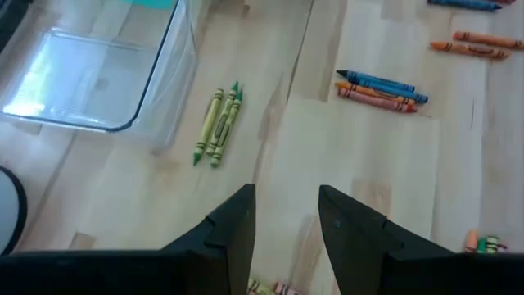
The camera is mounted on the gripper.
If the orange crayon at pixel column 494, row 53 and the red crayon at pixel column 379, row 102 were packed into a tray keeping their left-to-right order from the photo, which end would the red crayon at pixel column 379, row 102 go in, right or left?
left

Would it be wrong to say the gripper is to the right of the longer blue crayon at pixel column 352, row 74 in the wrist camera image?
yes

If the longer blue crayon at pixel column 352, row 74 is the target, which direction of camera turn would worsen the aim, left or right?
left

If each half of the frame held a separate inventory, which half's inventory, left or right, would be missing the orange crayon at pixel column 494, row 53?
left

